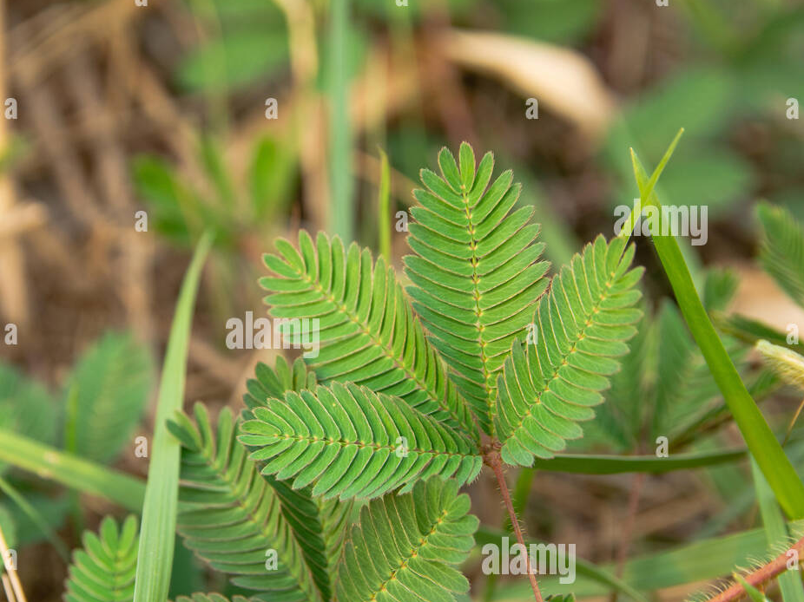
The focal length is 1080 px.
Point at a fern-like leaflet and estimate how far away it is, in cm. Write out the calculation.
Pixel: (474, 269)
Edges: (464, 143), (487, 432)
Apparent size = √((487 − 464)² + (432 − 143)²) = 290 px
Real size ≈ 4.6 cm
Depth = focal length × real size / apparent size = 1080 × 4.6 / 290 = 17.1 cm
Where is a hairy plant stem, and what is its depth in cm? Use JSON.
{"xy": [531, 573], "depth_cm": 16.5}
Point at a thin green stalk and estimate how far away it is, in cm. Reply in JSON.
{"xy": [160, 502], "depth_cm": 18.7}
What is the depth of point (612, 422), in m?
0.22
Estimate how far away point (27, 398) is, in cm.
25.8
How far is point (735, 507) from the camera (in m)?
0.25
